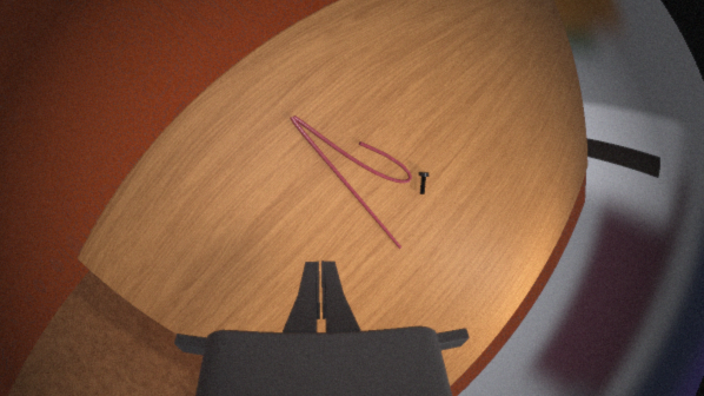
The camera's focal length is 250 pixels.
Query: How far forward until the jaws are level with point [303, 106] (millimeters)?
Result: 193 mm
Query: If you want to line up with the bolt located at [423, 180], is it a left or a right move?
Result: Right
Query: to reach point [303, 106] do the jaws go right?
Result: No
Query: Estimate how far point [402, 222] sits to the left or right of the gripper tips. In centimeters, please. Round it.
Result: Right by 12 cm
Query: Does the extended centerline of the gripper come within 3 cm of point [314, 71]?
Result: No
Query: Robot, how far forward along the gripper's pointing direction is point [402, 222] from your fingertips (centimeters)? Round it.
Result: 18 cm
